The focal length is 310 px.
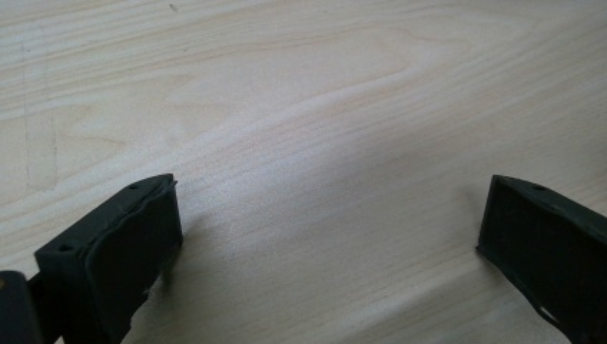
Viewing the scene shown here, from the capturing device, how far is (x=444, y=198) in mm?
105

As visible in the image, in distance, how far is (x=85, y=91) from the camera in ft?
0.406

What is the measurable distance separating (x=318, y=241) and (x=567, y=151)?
0.323ft

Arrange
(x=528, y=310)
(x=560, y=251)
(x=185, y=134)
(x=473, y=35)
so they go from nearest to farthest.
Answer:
(x=560, y=251) < (x=528, y=310) < (x=185, y=134) < (x=473, y=35)

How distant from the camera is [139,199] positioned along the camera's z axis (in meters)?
0.071

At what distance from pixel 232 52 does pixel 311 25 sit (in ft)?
0.127

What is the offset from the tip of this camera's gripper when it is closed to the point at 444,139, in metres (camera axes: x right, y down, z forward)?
(0.042, -0.018, 0.003)

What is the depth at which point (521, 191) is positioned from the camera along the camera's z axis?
7.4 cm

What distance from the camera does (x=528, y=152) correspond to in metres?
0.113

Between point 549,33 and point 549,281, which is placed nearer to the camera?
point 549,281

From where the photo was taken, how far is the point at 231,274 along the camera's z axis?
94 millimetres

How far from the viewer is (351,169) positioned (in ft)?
0.360

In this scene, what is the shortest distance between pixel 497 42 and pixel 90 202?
0.578ft

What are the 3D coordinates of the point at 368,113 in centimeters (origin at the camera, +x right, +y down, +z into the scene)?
(2.6, -2.2, 12.0)

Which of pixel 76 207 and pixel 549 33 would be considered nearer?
pixel 76 207

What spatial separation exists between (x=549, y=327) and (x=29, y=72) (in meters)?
0.202

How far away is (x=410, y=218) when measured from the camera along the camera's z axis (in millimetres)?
102

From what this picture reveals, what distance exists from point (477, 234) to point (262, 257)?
70mm

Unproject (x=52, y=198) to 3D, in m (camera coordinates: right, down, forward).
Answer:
(-0.084, 0.009, 0.104)

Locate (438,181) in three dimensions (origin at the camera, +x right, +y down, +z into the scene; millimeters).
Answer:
(48, 3, 108)

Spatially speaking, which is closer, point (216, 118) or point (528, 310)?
point (528, 310)

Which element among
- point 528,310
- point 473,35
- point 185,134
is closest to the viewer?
point 528,310

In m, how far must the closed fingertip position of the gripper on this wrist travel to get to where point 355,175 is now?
0.010

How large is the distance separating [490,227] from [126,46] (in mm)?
154

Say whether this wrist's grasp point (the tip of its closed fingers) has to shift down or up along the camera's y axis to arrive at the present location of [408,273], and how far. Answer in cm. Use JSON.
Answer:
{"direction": "down", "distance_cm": 2.4}

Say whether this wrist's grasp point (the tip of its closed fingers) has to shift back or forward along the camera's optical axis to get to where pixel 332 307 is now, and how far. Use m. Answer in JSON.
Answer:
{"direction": "back", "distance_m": 0.022}

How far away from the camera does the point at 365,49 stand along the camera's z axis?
135 millimetres
